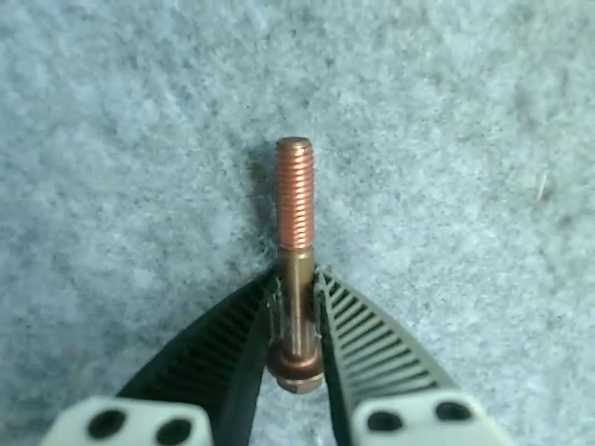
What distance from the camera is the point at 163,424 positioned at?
0.236 ft

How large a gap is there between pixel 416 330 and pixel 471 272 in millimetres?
27

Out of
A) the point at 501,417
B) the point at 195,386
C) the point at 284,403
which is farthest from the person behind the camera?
the point at 501,417

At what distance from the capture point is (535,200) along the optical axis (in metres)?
0.135

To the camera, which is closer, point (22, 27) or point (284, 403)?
point (22, 27)

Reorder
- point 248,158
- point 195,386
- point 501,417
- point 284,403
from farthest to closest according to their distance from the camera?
point 501,417, point 284,403, point 248,158, point 195,386

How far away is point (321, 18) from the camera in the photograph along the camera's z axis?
4.12 inches

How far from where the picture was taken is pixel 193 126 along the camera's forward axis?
0.352 ft

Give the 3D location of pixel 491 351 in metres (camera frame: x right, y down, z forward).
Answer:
(0.070, 0.047, 0.153)

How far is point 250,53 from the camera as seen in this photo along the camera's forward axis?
0.342 ft

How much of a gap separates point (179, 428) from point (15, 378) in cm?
7.9

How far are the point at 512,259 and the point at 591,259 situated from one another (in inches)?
1.27

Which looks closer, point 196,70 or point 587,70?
point 196,70

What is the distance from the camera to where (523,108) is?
4.86 inches

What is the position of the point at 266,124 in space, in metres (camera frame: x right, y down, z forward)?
(-0.008, -0.026, 0.111)

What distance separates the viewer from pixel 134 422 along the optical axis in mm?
72

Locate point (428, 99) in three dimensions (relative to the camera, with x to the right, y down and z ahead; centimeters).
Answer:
(3.6, -3.4, 11.7)

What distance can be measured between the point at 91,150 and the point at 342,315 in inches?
2.96

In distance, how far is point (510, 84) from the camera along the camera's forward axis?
120mm

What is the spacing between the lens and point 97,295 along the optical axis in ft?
0.386

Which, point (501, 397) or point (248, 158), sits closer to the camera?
point (248, 158)

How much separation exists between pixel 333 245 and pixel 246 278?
28 mm

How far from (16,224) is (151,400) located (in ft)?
0.197
